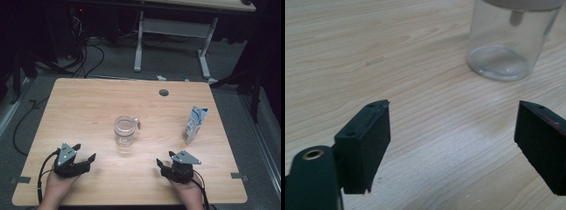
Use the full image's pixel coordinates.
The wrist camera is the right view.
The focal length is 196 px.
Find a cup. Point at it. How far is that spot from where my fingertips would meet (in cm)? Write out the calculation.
Where the fingertips would meet: pixel (451, 115), depth: about 11.4 cm
Cup: pixel (508, 37), depth: about 17.8 cm
Ahead = object depth - fingertip depth = 17.8 - 11.4 = 6.4 cm
Right of the fingertips: about 5.8 cm
Down from the fingertips: about -6.8 cm
Total distance = sqrt(ahead^2 + right^2 + down^2) = sqrt(6.4^2 + 5.8^2 + (-6.8)^2) = 11.0 cm
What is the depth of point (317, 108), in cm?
17.9
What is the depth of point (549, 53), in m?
0.26
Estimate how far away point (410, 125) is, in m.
0.17
